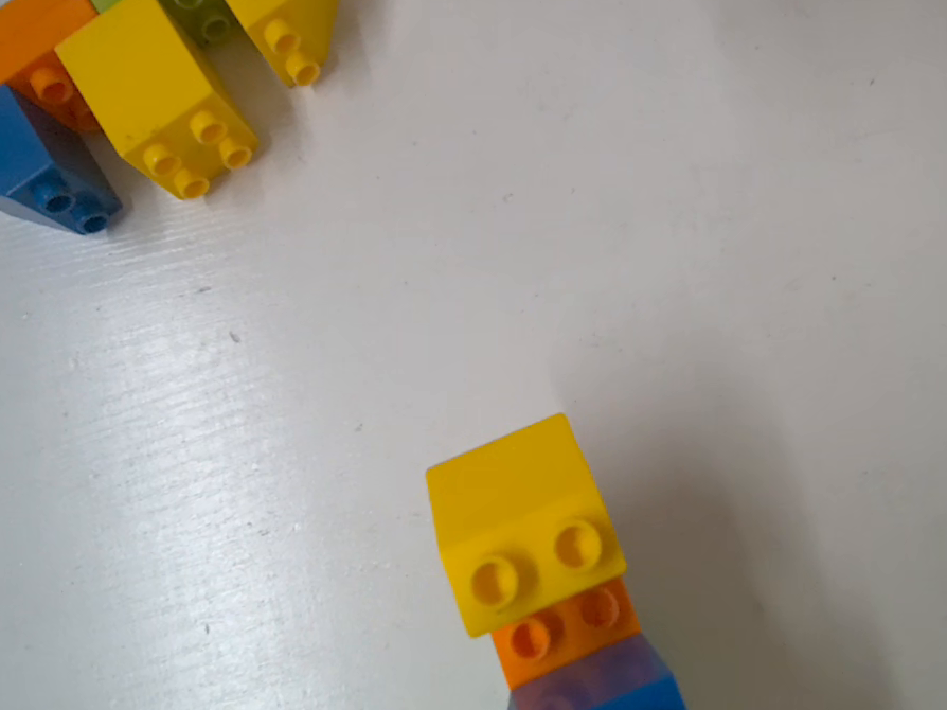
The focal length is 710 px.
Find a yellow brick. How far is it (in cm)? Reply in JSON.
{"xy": [175, 127], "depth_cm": 20.5}
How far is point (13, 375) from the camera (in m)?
0.22
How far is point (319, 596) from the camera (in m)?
0.22
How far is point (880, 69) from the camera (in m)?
0.23
